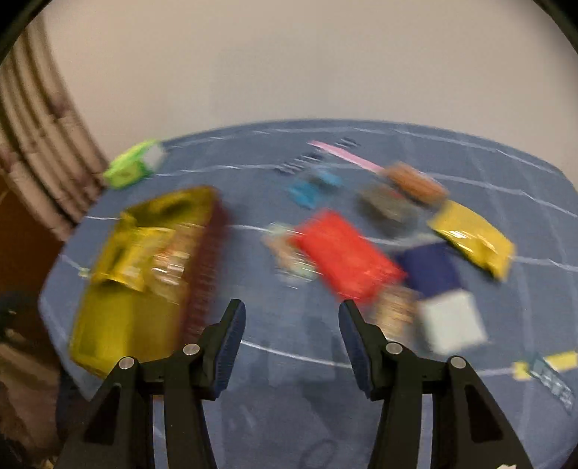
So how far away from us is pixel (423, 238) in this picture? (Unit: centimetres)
19.5
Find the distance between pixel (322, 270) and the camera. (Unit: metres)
0.205
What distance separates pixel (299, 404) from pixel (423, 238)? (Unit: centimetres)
18.4
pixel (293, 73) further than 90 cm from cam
No
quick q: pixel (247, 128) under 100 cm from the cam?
Yes
